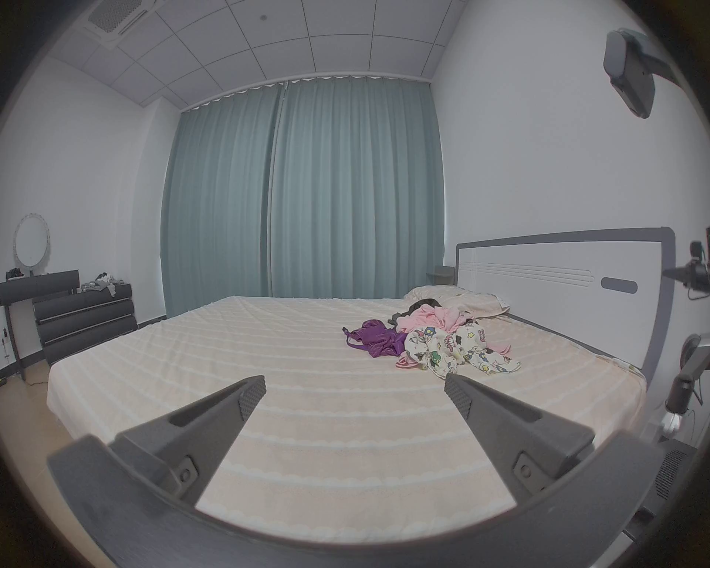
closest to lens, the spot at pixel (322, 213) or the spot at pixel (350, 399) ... The spot at pixel (350, 399).
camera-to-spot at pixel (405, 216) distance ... 177 centimetres.
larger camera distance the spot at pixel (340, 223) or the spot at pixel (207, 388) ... The spot at pixel (340, 223).
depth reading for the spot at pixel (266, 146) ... 163 centimetres.
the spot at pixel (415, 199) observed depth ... 176 centimetres.
